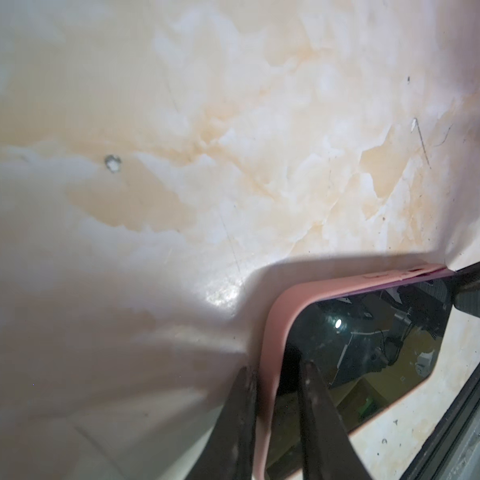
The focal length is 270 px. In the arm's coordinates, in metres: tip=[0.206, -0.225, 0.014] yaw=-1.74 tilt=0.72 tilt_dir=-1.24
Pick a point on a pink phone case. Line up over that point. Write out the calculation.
Pink phone case: at (271, 332)
Where the gripper would land: (273, 384)
Offset right in the picture ~ 0.001 m
Offset up in the picture ~ 0.017 m
Picture right, in the arm's axes = (cos(yaw), sin(yaw)) = (cos(-1.74), sin(-1.74)) = (-0.168, -0.986)
Picture up, in the arm's axes = (-sin(yaw), cos(yaw)) = (0.986, -0.168)
Move = offset right * picture right + offset up * picture up = 0.001 * (-0.168, -0.986) + 0.017 * (0.986, -0.168) = (0.017, -0.004) m
Goal = tip + move = (0.206, -0.225) + (0.017, -0.004) = (0.223, -0.229) m
Length of the move = sqrt(0.017**2 + (-0.004)**2) = 0.017 m
Lined up already (within 0.02 m)? 0.017 < 0.02, so yes
